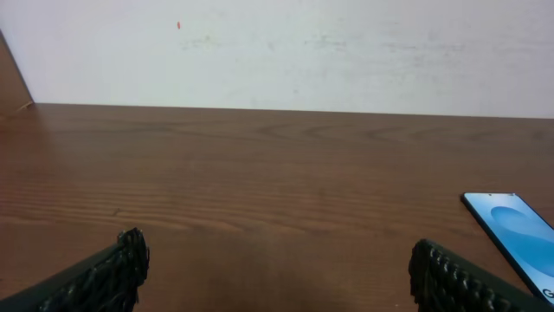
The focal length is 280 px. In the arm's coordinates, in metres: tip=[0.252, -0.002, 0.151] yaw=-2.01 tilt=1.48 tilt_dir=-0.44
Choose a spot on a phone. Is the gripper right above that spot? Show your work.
Phone: pixel (520, 232)
Going straight down, the gripper lands: below the image
Gap right in the image: about 0.279 m
Gap up in the image: about 0.162 m
Image right, in the arm's axes = (cos(yaw), sin(yaw)) = (cos(-2.01), sin(-2.01)) = (-0.425, -0.905)
Image up, in the arm's axes = (-sin(yaw), cos(yaw)) = (0.905, -0.425)
Move = gap right * image right + gap up * image up = 0.279 * (-0.425, -0.905) + 0.162 * (0.905, -0.425) = (0.028, -0.321) m
Target = tip + move = (0.252, -0.002) + (0.028, -0.321) = (0.280, -0.323) m
Length of the move = sqrt(0.028^2 + (-0.321)^2) = 0.322 m
Lined up (within 0.02 m)? 0.322 >= 0.02, so no
